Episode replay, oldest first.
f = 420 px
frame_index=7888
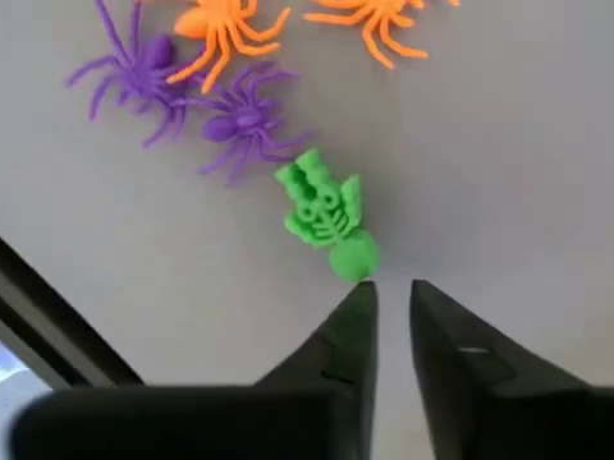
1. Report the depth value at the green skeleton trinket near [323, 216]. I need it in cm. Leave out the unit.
11.2
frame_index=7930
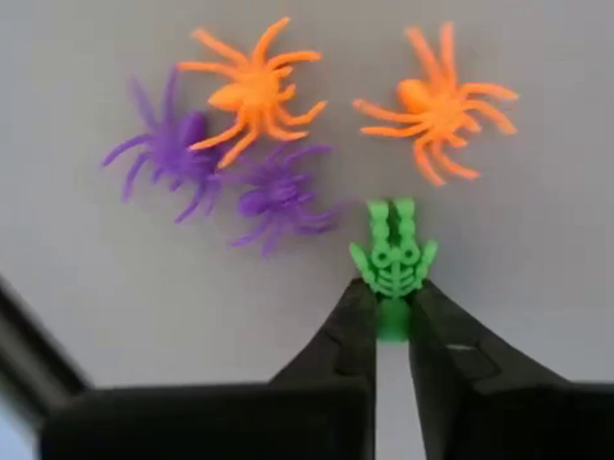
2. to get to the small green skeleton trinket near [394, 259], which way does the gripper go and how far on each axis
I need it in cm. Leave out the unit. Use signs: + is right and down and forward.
(-0.2, -1.4, -0.5)
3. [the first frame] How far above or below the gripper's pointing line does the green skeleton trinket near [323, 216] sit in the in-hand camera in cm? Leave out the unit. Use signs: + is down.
-2.0
